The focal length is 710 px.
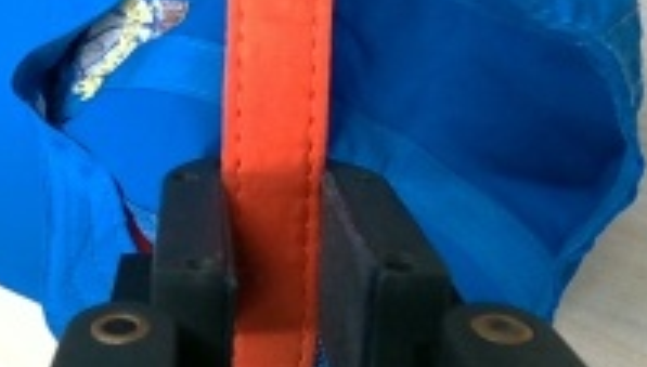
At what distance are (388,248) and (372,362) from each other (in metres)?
0.012

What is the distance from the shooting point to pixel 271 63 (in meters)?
0.098

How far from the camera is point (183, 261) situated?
0.076 metres

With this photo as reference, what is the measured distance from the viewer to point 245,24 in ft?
0.315

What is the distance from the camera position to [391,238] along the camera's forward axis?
8.2 centimetres

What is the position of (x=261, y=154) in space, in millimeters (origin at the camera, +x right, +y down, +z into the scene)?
(-9, -4, 101)

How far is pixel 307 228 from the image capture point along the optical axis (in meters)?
0.105

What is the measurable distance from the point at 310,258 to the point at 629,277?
0.091m

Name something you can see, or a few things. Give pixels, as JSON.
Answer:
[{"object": "cap", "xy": [495, 27]}]

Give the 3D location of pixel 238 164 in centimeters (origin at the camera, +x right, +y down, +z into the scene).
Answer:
(-1.3, -0.3, 10.3)

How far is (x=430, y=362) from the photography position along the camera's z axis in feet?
0.255

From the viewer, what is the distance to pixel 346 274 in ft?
0.279

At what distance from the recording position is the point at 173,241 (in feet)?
0.266
